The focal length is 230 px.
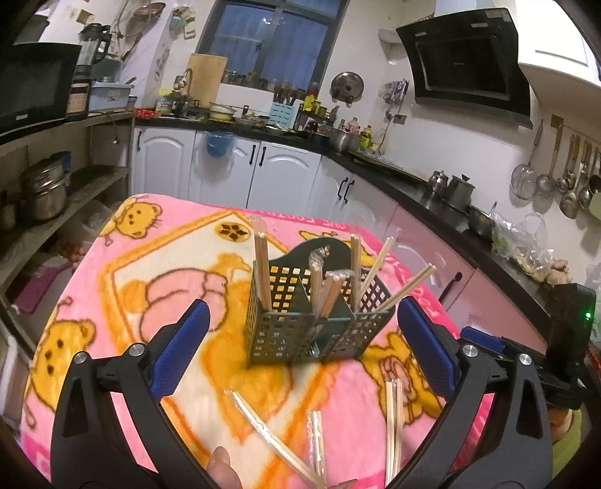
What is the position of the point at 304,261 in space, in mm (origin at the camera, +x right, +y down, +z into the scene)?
(4, 28, 288)

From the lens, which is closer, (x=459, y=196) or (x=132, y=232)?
(x=132, y=232)

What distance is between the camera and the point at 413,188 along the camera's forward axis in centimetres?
95.2

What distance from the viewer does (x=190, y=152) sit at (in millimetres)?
1233

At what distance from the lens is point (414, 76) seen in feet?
3.698

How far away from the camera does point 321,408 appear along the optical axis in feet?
0.765

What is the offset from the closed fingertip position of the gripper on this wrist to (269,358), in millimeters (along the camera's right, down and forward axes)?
(-40, 117, 137)

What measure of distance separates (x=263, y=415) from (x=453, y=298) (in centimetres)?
55.3

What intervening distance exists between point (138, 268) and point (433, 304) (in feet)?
2.140

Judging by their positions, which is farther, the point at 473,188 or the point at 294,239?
the point at 473,188

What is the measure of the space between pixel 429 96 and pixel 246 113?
133.1cm

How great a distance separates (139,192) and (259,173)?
2.744 feet

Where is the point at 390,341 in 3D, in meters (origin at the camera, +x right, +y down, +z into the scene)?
(0.160, 0.183, 0.363)

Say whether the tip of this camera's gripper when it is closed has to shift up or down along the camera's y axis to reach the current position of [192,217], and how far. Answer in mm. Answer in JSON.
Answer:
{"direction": "up", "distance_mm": 90}

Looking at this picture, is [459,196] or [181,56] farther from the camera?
[181,56]

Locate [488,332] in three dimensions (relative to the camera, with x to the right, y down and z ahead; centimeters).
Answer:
(45.4, 22.4, 38.6)

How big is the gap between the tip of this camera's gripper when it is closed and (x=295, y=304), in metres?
0.175

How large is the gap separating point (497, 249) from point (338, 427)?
0.620m

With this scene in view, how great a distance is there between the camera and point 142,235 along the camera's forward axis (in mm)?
420

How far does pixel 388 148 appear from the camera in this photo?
1621 millimetres

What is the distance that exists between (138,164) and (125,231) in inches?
42.82

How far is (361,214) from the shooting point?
100.3cm

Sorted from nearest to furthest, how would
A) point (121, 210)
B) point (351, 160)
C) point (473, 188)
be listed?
point (121, 210) → point (473, 188) → point (351, 160)

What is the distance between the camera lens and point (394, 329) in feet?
1.297

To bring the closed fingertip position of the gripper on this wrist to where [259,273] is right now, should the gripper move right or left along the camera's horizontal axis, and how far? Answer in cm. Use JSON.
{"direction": "left", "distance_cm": 3.5}

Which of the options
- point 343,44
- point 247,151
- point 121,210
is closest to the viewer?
point 121,210

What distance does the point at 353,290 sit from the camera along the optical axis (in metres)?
0.281
